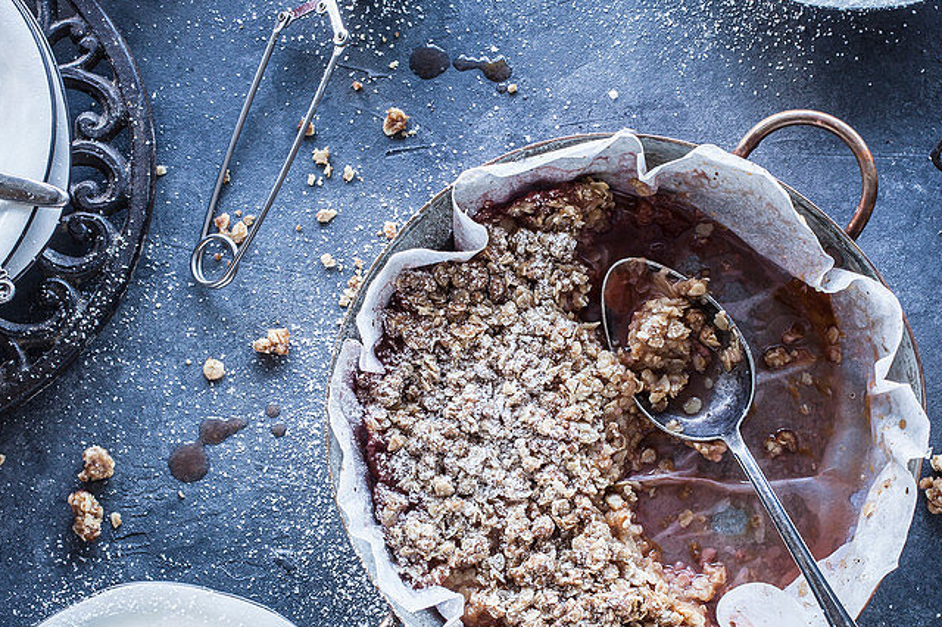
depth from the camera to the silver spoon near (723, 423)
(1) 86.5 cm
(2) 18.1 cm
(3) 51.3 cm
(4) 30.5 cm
3

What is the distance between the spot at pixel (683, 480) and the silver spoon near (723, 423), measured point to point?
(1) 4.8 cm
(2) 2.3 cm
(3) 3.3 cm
3

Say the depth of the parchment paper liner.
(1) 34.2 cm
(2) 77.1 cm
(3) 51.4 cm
3

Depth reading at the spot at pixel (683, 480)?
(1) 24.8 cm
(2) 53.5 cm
2

